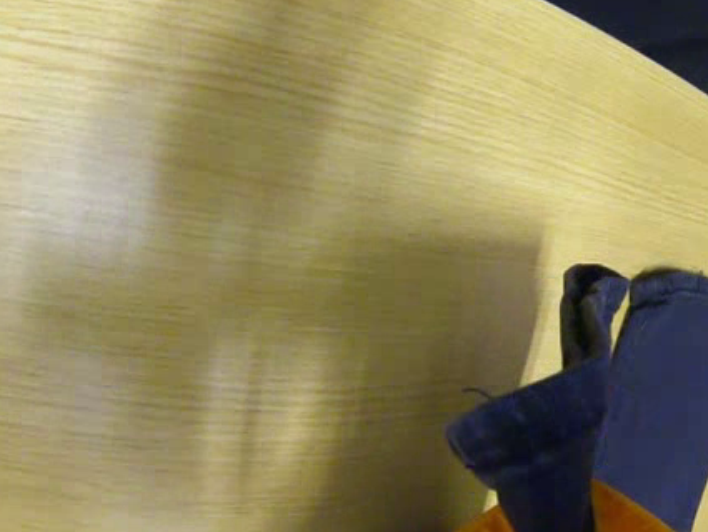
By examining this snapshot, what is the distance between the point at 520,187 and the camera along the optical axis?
0.241m

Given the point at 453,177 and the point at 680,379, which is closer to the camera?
the point at 453,177

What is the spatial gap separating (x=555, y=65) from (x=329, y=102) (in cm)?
11.9

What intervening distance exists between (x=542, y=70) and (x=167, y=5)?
177 millimetres

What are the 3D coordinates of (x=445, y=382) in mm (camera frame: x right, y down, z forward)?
(41, 63, 246)

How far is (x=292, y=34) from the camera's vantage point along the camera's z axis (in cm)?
19.2

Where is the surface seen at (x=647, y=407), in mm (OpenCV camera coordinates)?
(184, 108, 296)

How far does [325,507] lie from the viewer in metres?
0.235

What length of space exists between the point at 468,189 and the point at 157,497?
209mm

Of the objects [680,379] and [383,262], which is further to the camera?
[680,379]

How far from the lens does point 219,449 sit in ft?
0.696

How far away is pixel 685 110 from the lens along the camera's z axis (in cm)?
27.3

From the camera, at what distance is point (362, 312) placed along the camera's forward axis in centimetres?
22.5

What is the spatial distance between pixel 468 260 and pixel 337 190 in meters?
0.072

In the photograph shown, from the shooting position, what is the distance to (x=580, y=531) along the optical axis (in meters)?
0.106

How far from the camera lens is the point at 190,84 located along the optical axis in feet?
0.601

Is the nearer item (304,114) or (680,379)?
(304,114)

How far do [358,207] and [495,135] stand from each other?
0.245 ft

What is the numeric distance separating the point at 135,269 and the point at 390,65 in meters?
0.133

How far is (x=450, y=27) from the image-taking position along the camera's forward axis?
0.213m

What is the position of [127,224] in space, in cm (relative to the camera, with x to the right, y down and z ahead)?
(-8.6, -1.7, 18.5)
